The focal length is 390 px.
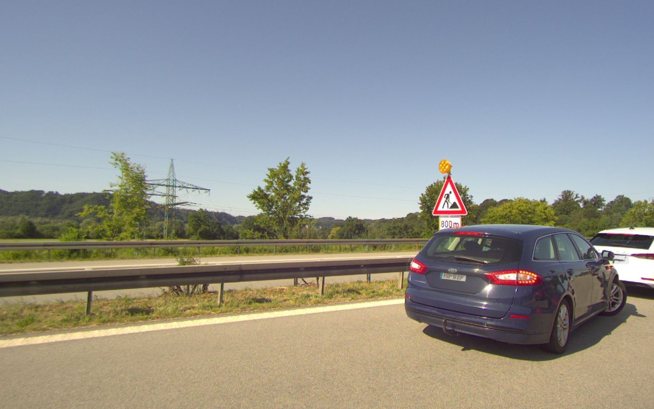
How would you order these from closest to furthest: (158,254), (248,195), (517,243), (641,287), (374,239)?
(517,243), (641,287), (158,254), (374,239), (248,195)

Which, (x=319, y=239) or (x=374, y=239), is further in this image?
(x=374, y=239)

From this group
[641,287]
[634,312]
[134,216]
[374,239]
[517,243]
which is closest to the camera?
[517,243]

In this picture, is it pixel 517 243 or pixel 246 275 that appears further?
pixel 246 275

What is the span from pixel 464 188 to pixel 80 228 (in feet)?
114

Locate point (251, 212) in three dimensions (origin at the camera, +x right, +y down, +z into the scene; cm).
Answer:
(-551, 56, 2842)

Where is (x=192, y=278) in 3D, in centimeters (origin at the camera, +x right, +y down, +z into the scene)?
(-215, 113, 620)

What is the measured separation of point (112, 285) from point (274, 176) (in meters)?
24.4

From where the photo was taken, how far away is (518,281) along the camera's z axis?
4106mm

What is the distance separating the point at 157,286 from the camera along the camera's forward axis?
735cm

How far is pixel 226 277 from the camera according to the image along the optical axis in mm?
6459

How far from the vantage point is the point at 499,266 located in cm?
416

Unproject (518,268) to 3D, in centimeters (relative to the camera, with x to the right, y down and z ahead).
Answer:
(205, 66, 413)

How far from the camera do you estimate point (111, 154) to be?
855 inches

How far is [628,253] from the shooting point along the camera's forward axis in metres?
8.07

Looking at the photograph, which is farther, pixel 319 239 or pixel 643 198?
pixel 643 198

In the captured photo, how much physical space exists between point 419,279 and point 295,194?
22.2 m

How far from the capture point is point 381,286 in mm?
8244

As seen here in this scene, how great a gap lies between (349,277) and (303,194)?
19.4 m

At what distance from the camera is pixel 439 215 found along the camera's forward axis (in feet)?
34.2

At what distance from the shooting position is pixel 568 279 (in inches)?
192

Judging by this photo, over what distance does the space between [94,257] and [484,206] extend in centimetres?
4297

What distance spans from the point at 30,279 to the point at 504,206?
47.8 meters
